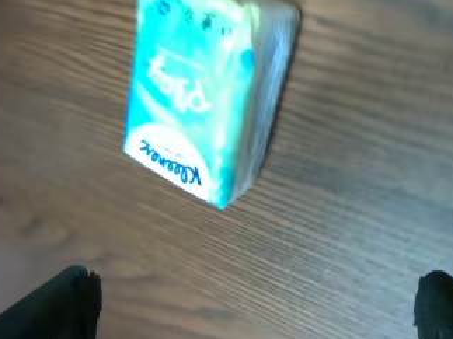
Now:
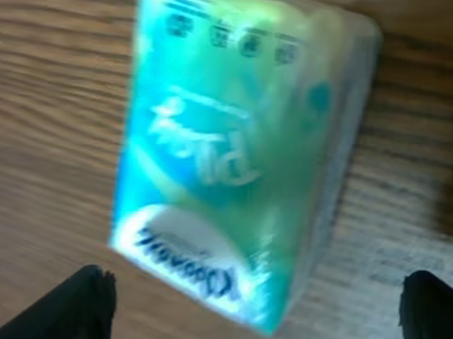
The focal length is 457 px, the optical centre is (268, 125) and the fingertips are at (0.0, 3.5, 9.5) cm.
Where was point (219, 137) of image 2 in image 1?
[188, 81]
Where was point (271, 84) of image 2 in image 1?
[217, 49]
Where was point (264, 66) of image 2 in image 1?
[214, 37]
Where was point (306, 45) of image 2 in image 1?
[238, 25]
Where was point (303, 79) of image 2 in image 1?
[236, 46]
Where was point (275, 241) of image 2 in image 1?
[222, 148]
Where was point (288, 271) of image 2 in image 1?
[231, 167]
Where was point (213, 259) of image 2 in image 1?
[185, 160]
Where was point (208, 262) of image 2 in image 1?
[182, 162]
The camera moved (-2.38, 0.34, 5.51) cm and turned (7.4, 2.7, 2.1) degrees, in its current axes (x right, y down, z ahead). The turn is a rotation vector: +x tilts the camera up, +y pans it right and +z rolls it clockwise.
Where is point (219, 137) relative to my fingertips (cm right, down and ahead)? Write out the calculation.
In image 1: (188, 81)
Lens distortion: small
Without the rotation = (188, 81) rotated by (-7.4, -2.7, -2.1) degrees = (165, 143)
Shift in x = 165 − 219 = -54 px
Pixels from centre = 165 − 268 = -103 px
Depth = (focal length × move right − pixels from centre × move ahead) / shift = (457 × (-2.38) − (-103) × 5.51) / (-54) = (-1087.66 − (-567.53)) / (-54) = -520.13 / (-54) = 9.6 cm
Right of the camera = (x − centre x) × depth / focal length = (219 − 268) × 9.6 / 457 = -1.0 cm
Down from the camera = (y − centre y) × depth / focal length = (137 − 125) × 9.6 / 457 = 0.3 cm
From the fingertips = (right, down, depth) − fingertips = (-1.0, 0.3, 9.6) − (0.0, 3.5, 9.5) = (-1.0, -3.2, 0.1) cm
Between the fingers? no
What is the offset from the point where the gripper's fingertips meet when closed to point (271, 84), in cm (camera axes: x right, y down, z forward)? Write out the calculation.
In image 1: (217, 49)
Lens distortion: small
Without the rotation = (217, 49) rotated by (-7.4, -2.7, -2.1) degrees = (194, 111)
Shift in x = 194 − 271 = -77 px
Pixels from centre = 194 − 268 = -74 px
Depth = (focal length × move right − pixels from centre × move ahead) / shift = (457 × (-2.38) − (-74) × 5.51) / (-77) = (-1087.66 − (-407.74)) / (-77) = -679.92 / (-77) = 8.8 cm
Right of the camera = (x − centre x) × depth / focal length = (271 − 268) × 8.8 / 457 = 0.1 cm
Down from the camera = (y − centre y) × depth / focal length = (84 − 125) × 8.8 / 457 = -0.8 cm
From the fingertips = (right, down, depth) − fingertips = (0.1, -0.8, 8.8) − (0.0, 3.5, 9.5) = (0.1, -4.3, -0.7) cm
Between the fingers? no
